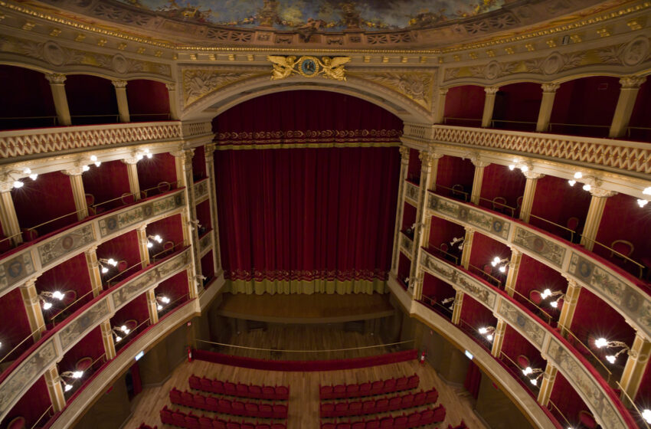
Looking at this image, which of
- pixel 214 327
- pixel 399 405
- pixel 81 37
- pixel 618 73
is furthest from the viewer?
pixel 214 327

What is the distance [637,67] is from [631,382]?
5890 mm

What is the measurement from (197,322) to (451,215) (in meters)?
9.98

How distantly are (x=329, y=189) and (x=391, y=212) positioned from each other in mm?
2771

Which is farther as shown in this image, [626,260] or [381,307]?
[381,307]

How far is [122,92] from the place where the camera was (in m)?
9.93

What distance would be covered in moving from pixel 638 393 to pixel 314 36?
36.5ft

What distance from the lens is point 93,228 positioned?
9.05 metres

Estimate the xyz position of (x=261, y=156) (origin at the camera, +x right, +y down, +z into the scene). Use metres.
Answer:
(-2.52, -2.28, 14.15)

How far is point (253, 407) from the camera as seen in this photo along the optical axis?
11.4 metres

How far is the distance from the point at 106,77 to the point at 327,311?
10876mm

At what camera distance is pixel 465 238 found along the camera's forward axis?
11.1 meters

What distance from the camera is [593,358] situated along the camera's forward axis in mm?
7938

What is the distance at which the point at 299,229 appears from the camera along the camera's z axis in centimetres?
1523

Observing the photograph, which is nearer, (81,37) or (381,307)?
(81,37)

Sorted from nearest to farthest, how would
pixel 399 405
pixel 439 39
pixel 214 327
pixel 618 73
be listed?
pixel 618 73
pixel 439 39
pixel 399 405
pixel 214 327

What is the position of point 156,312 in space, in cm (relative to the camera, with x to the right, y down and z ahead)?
(-546, 318, 1159)

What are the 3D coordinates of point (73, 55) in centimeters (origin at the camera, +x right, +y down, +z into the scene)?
(-590, -373, 842)

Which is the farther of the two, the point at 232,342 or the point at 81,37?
the point at 232,342

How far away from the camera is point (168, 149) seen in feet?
36.6

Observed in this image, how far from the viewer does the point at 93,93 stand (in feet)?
35.8

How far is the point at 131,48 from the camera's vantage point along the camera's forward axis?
9.66 m

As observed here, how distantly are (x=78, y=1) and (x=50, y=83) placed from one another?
7.27 ft
